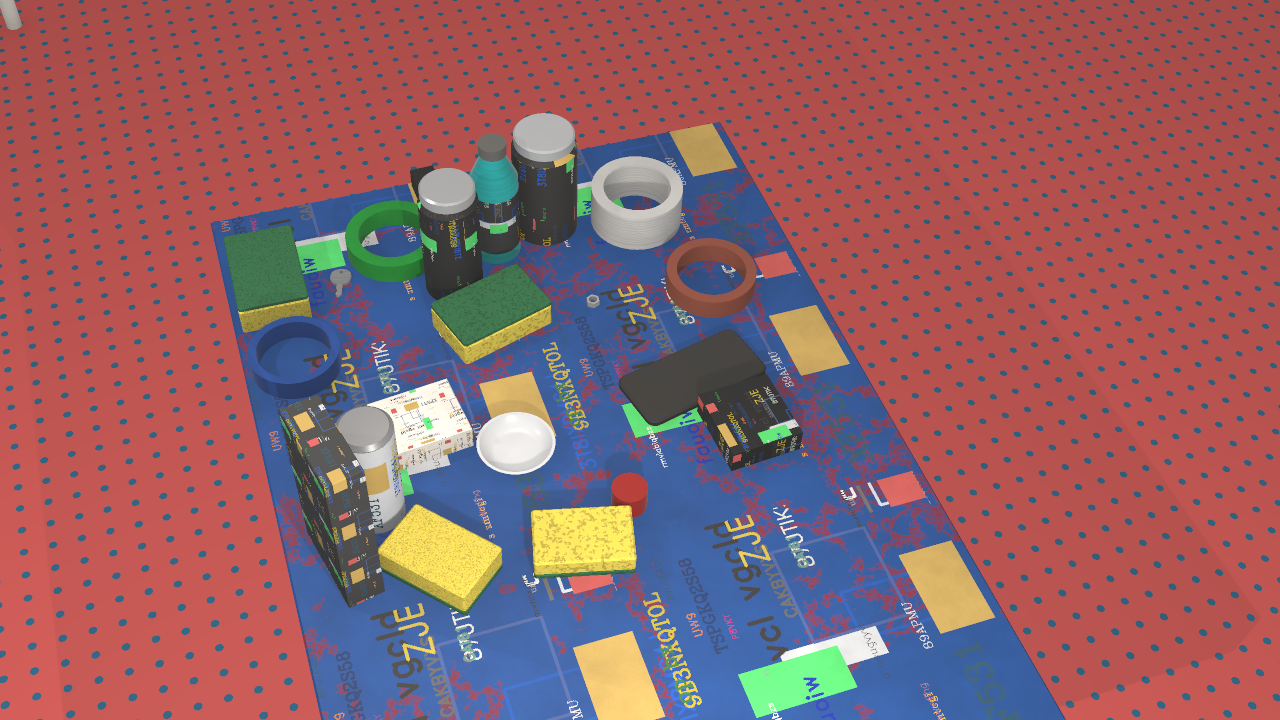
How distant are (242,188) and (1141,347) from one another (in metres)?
1.550

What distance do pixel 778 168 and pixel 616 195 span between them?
1008 millimetres

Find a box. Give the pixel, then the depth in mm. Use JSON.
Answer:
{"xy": [427, 423], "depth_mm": 1442}

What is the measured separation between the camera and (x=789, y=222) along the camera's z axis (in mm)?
2565

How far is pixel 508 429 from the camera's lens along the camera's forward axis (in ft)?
4.825

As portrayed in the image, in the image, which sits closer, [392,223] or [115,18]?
[392,223]

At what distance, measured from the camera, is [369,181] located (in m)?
2.594

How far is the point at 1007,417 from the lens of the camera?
2.293 meters

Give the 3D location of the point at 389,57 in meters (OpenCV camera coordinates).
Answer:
(-0.482, -0.582, 2.825)

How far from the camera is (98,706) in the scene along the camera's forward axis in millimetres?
1915

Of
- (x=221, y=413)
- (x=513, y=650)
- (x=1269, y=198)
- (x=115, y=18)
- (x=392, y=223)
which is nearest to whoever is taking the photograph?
(x=513, y=650)

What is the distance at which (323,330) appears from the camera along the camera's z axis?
1523mm

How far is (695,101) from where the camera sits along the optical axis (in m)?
2.773

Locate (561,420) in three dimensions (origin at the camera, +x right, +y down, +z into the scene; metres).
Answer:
(-0.079, 0.061, 1.487)

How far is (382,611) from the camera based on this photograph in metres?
1.334

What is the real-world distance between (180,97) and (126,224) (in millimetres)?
341

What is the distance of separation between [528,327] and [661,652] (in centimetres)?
40.2

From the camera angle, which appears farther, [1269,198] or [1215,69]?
[1215,69]
